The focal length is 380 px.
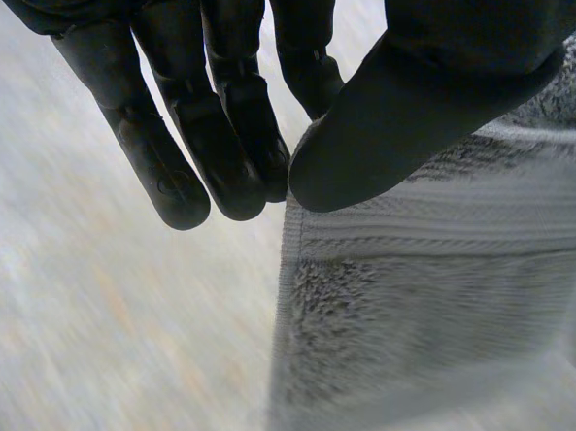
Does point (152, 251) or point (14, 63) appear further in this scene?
point (14, 63)

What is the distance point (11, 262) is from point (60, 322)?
135 mm

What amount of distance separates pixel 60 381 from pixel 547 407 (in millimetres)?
717

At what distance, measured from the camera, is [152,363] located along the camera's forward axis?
555mm

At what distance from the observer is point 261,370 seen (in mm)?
557

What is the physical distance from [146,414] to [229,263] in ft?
0.808

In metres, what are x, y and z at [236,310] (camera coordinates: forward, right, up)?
(0.585, -0.079, -0.146)

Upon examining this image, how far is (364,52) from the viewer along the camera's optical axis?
0.780 meters

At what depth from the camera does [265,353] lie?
0.565m

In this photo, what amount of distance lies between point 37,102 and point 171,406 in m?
0.598

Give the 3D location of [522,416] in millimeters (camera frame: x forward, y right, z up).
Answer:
(549, 344, -296)

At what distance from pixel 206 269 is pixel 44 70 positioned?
0.519m

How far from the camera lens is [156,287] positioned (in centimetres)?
59.4

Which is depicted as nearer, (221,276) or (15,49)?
(221,276)

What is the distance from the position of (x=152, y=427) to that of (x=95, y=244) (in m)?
0.295

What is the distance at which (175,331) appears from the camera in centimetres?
57.2

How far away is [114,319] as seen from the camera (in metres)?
0.575

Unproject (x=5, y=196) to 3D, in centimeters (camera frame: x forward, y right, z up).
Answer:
(64.3, -48.1, 3.2)

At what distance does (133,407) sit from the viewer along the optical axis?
21.03 inches

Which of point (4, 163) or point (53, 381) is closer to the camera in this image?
point (53, 381)

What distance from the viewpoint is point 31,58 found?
0.747 metres
